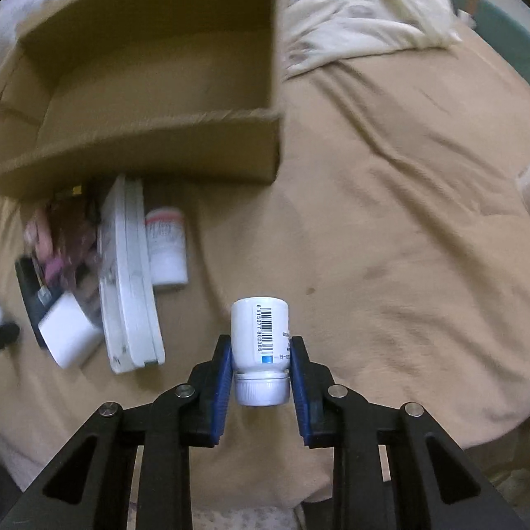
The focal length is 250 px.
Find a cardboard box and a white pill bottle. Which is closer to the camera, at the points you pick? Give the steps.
Cardboard box: pixel (150, 85), depth ≈ 16.7 cm
White pill bottle: pixel (260, 320), depth ≈ 11.4 cm
Comparison: 11.4 < 16.7
Closer: white pill bottle
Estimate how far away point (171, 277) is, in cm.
14.9
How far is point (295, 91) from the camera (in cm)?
18.8
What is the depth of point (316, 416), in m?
0.072
